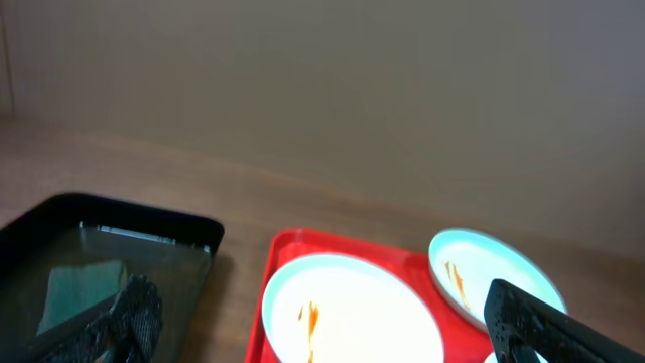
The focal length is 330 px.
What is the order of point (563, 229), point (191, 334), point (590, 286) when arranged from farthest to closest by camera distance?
1. point (563, 229)
2. point (590, 286)
3. point (191, 334)

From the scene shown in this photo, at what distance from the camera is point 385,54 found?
54.4 centimetres

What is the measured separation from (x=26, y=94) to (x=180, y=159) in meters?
0.278

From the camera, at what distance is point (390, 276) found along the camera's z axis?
1.297 ft

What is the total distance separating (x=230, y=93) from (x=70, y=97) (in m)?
0.276

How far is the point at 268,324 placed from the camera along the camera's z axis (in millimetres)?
305

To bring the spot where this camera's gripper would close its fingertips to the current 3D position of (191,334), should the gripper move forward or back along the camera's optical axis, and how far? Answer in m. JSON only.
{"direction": "forward", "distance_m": 0.194}

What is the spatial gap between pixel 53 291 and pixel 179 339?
0.344ft

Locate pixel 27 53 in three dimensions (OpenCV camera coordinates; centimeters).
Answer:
(-48.0, -20.8, 52.7)

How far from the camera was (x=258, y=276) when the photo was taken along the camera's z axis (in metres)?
0.374

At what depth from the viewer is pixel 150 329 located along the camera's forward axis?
0.293 ft

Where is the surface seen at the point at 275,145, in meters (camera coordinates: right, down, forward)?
(-0.088, -0.068, 0.608)

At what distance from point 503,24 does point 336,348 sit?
545mm

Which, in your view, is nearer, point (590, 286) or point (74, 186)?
point (74, 186)

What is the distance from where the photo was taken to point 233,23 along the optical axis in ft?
1.699

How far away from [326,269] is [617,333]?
0.426 m

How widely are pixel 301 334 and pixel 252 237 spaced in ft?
0.519

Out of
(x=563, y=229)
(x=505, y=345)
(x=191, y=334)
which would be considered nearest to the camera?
(x=505, y=345)

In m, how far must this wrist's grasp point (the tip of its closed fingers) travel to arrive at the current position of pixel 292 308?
0.266

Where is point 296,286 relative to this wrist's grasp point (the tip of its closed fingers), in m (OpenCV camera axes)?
(-0.028, 0.082, 0.268)

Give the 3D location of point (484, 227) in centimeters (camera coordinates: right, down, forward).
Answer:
(32.4, 9.1, 65.5)

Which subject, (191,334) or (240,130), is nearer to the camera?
(191,334)

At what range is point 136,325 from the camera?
8.3cm

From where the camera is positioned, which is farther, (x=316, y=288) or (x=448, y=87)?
(x=448, y=87)

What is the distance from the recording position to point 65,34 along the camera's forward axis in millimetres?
517

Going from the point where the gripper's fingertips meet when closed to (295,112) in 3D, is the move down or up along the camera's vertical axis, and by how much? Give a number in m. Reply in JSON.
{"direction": "up", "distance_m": 0.158}

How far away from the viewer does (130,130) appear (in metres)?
0.588
